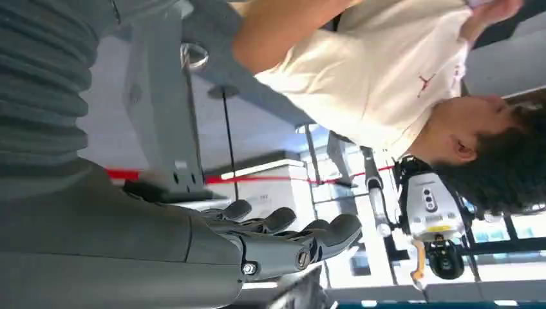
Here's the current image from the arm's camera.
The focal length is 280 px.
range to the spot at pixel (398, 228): 169.6 cm
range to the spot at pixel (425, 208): 157.5 cm
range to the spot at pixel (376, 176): 169.5 cm
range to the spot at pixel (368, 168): 173.3 cm
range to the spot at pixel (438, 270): 167.4 cm
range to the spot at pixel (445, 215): 154.7 cm
